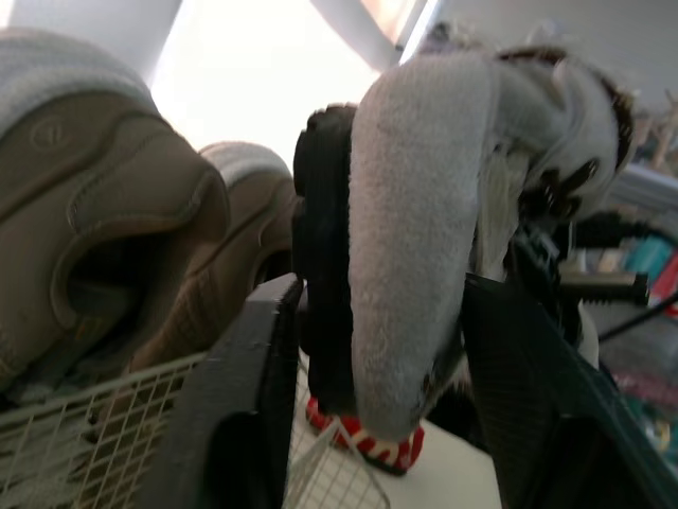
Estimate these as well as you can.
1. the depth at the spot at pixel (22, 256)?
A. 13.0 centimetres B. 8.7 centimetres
A
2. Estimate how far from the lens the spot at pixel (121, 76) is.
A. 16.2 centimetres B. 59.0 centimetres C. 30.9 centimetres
A
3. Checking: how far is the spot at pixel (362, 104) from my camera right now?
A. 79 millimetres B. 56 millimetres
A
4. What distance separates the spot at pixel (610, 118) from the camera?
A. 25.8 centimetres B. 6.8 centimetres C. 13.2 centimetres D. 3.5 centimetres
C
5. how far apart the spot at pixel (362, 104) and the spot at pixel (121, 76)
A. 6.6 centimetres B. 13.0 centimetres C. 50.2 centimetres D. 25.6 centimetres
B
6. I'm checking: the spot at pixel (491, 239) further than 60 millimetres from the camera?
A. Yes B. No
A
